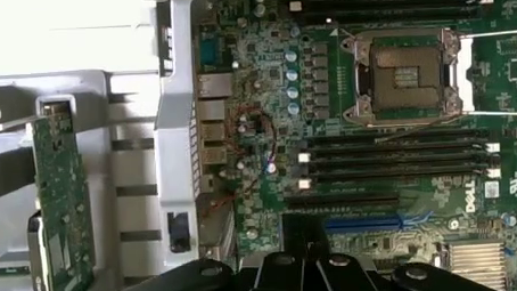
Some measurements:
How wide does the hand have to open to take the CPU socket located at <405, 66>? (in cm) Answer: I'd say 7.7 centimetres.
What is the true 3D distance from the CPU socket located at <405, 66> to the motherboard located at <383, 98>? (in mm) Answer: About 31 millimetres apart.
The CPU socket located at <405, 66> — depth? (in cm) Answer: It's about 35.4 centimetres away.
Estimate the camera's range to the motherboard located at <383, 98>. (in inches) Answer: Roughly 14.0 inches.
